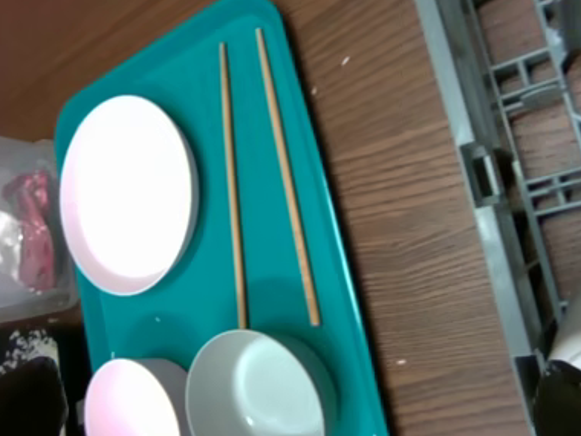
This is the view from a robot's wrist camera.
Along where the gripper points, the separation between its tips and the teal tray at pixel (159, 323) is 11.8 in.
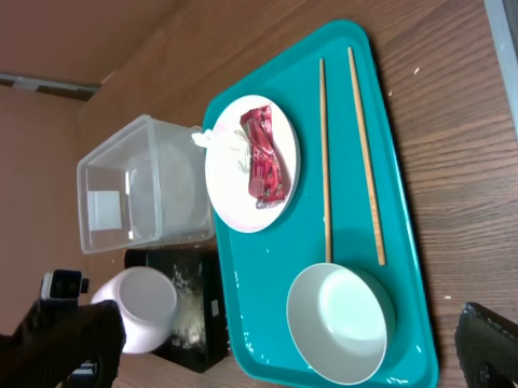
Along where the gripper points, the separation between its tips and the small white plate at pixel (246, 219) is 14.2 in.
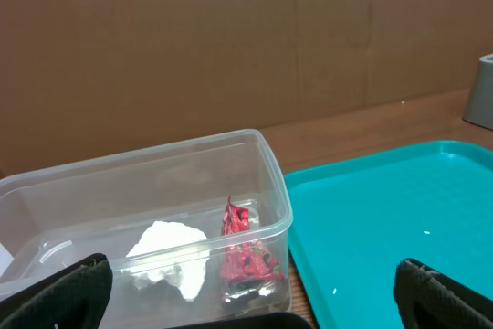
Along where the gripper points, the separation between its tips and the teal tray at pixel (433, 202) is 8.8 in.
